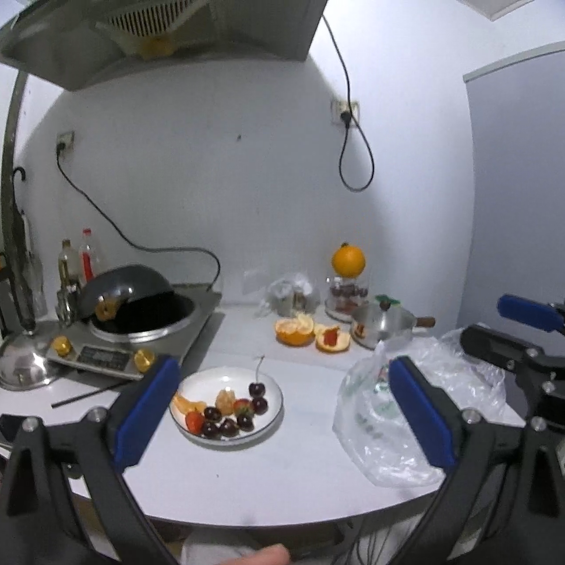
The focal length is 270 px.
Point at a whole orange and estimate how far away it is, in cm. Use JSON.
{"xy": [349, 260], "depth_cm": 70.6}
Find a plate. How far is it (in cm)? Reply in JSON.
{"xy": [204, 385], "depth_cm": 45.1}
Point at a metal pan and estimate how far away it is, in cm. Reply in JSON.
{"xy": [373, 319], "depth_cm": 66.1}
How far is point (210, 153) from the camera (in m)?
0.73
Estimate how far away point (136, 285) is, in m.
0.58
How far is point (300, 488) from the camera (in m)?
0.27
